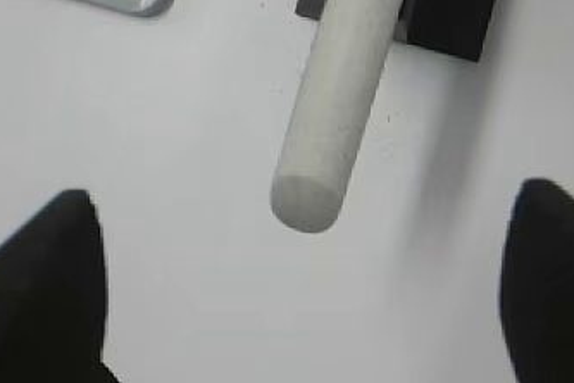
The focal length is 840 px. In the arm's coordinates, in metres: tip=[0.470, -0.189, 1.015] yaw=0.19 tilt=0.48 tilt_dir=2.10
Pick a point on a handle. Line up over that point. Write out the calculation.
Handle: pixel (342, 75)
Where the gripper would land: (391, 150)
Offset right in the image: about -0.005 m
Offset up in the image: about 0.027 m
Image right, in the arm's axes = (cos(yaw), sin(yaw)) = (cos(0.19), sin(0.19)) = (0.982, 0.189)
Image up, in the arm's axes = (-sin(yaw), cos(yaw)) = (-0.189, 0.982)
Move = offset right * image right + offset up * image up = -0.005 * (0.982, 0.189) + 0.027 * (-0.189, 0.982) = (-0.010, 0.026) m
Goal = tip + move = (0.470, -0.189) + (-0.010, 0.026) = (0.460, -0.163) m
Length of the move = sqrt((-0.010)^2 + 0.026^2) = 0.028 m
Lined up before the move (within 0.02 m)? 0.028 >= 0.02, so no
